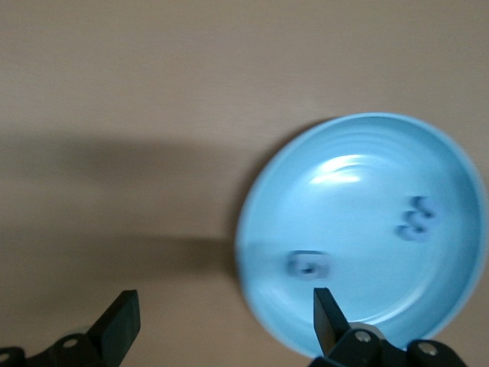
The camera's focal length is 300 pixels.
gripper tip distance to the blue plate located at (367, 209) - 13.9 cm
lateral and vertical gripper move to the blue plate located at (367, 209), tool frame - 11.1 cm to the right, 3.0 cm up
